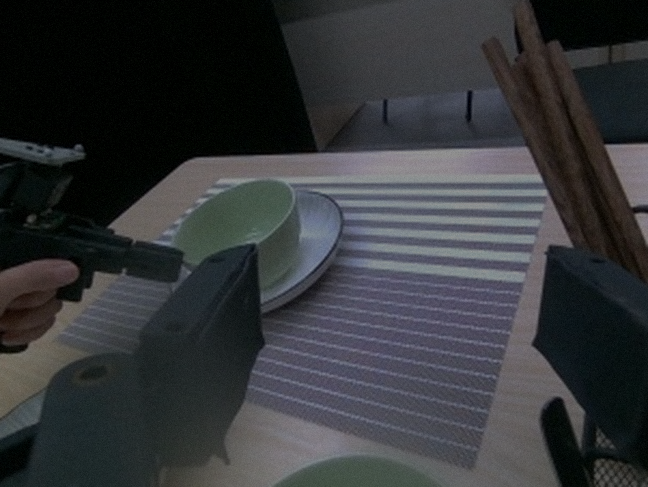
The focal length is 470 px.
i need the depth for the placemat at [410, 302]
approximately 378 mm

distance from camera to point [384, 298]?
approximately 392 mm

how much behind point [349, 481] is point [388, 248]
approximately 229 mm

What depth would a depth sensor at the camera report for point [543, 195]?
approximately 421 mm

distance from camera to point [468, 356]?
approximately 320 mm

